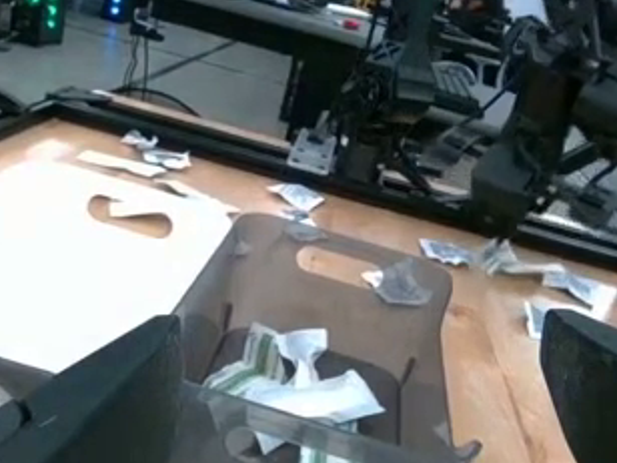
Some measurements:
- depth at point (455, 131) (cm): 64
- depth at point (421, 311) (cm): 41
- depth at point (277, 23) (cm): 107
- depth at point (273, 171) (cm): 75
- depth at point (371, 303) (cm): 43
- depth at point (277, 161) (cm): 76
